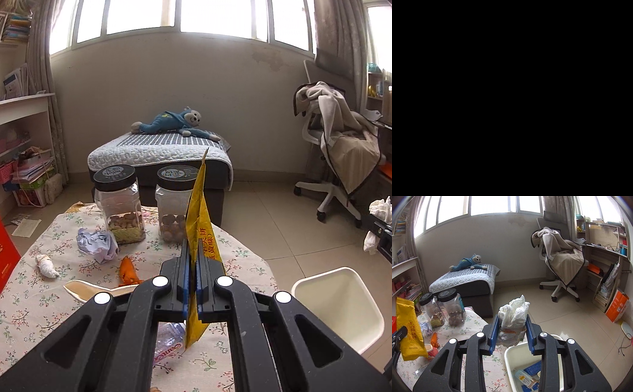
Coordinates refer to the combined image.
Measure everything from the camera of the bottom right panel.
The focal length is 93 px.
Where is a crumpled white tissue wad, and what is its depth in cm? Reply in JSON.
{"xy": [514, 316], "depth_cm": 9.7}
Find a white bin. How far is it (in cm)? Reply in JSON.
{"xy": [511, 355], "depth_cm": 28.1}
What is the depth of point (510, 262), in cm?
118.8
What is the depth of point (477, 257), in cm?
84.7
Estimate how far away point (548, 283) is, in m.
1.183
